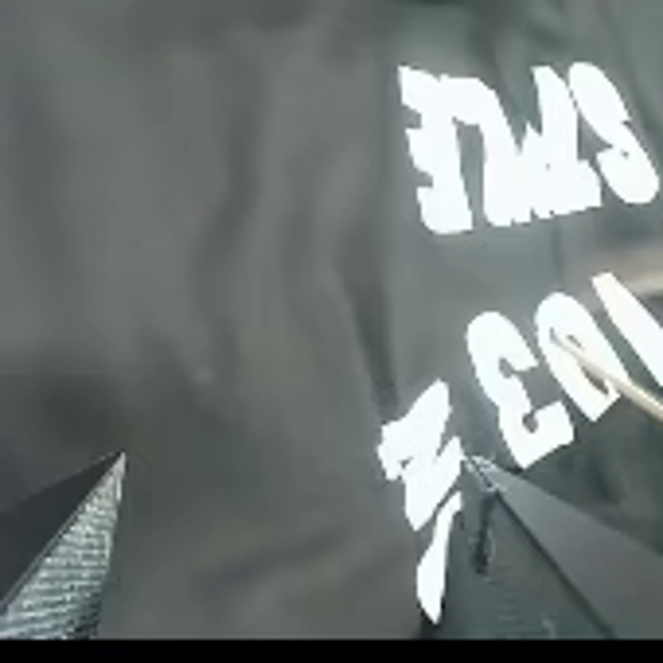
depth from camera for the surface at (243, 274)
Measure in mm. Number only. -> 377
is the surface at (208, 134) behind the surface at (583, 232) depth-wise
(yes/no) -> No
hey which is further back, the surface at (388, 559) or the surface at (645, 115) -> surface at (645, 115)
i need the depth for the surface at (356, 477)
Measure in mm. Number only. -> 398
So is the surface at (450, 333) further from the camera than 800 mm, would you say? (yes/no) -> No
